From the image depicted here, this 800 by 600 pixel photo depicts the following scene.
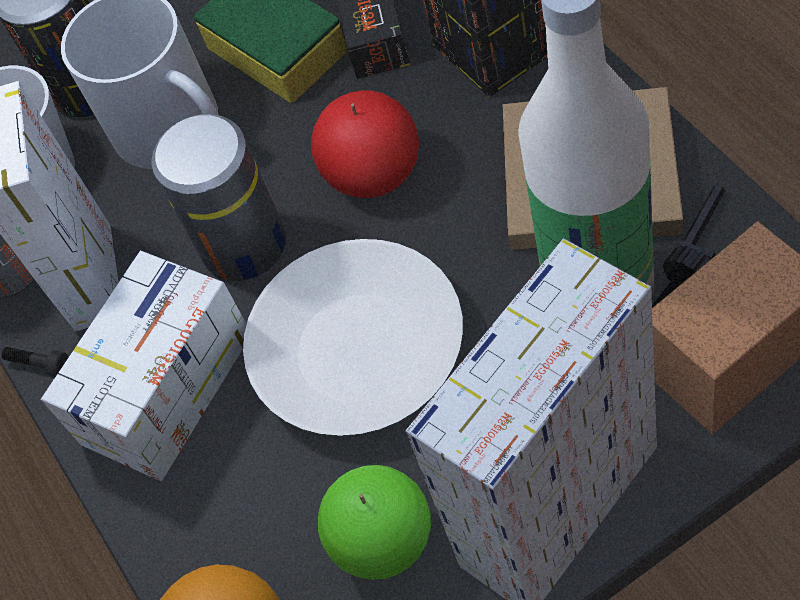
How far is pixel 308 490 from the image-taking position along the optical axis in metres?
0.926

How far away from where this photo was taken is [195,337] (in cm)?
92.5

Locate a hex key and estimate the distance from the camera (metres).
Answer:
[703,220], 0.970 metres

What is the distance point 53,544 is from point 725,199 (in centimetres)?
120.3

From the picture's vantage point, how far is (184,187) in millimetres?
921

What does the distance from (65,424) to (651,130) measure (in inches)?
18.27

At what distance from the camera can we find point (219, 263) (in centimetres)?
99.9

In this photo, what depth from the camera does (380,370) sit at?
95.8 cm

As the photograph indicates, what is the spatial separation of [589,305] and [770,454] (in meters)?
0.230

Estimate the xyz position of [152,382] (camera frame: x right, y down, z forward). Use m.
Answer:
(-0.162, 0.054, 0.903)

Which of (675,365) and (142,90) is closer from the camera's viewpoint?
(675,365)

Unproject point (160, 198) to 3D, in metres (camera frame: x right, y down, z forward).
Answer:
(-0.186, -0.079, 1.075)

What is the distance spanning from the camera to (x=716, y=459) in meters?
0.887

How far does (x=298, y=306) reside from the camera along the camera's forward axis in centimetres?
99.0

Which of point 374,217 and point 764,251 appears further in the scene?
point 374,217

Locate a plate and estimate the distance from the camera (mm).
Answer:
(352, 337), 976 mm

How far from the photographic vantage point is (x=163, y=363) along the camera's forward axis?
909 mm

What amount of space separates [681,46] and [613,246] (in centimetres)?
135.2
